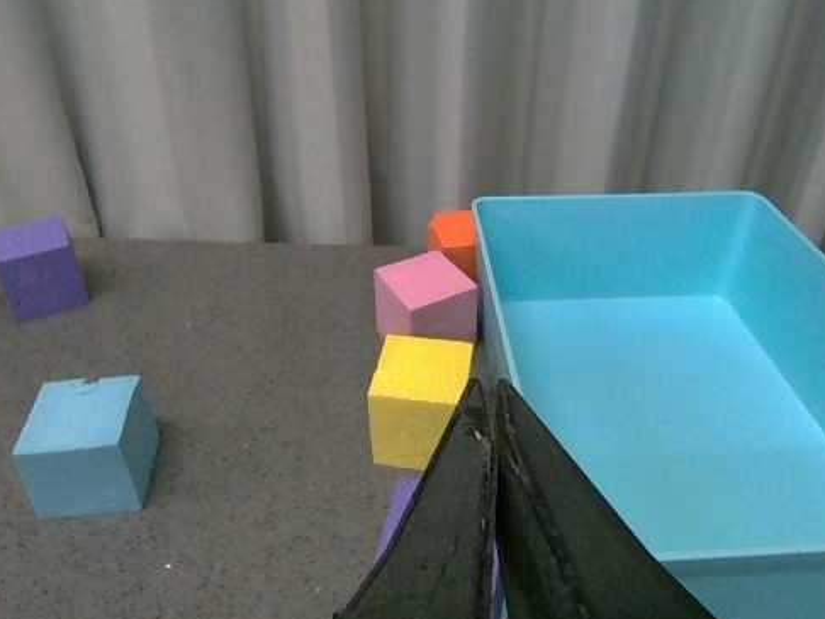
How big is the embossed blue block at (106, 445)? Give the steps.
Actual size ≈ 8.6 cm
Endpoints: (13, 453), (157, 441)
Size in the image = √((157 - 13)² + (453 - 441)²) = 144 px
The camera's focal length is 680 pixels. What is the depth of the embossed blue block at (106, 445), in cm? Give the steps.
Distance from the camera = focal length × actual size / size in the image = 680 × 8.6 / 144 = 40.6 cm
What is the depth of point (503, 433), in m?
0.086
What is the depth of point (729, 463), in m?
0.439
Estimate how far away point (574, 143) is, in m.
0.649
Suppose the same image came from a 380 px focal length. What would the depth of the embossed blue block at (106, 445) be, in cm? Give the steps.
Distance from the camera = focal length × actual size / size in the image = 380 × 8.6 / 144 = 22.7 cm
